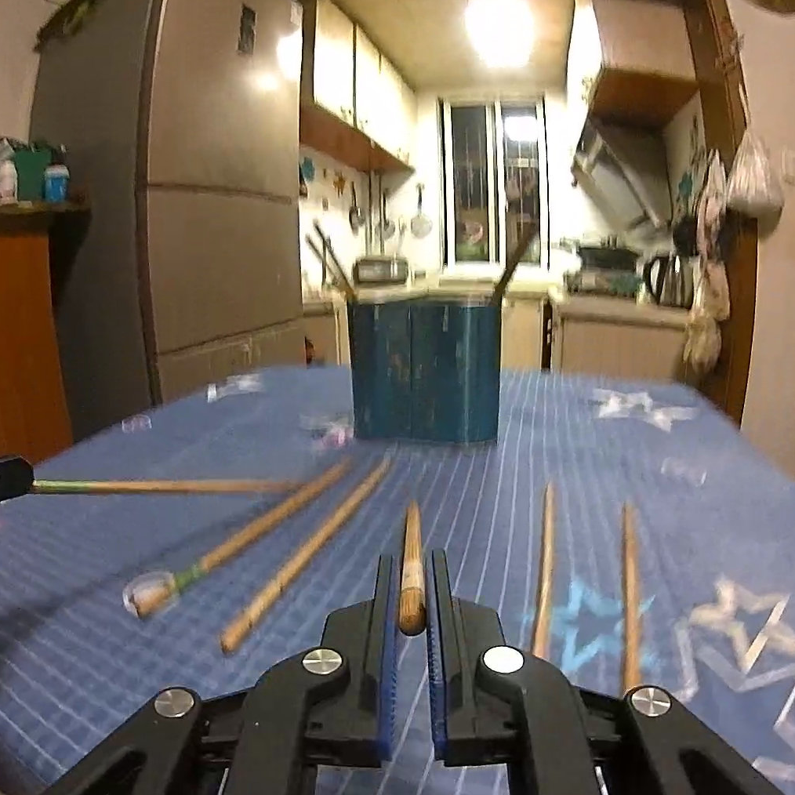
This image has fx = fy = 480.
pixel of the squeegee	not in view
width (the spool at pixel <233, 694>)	spool not found
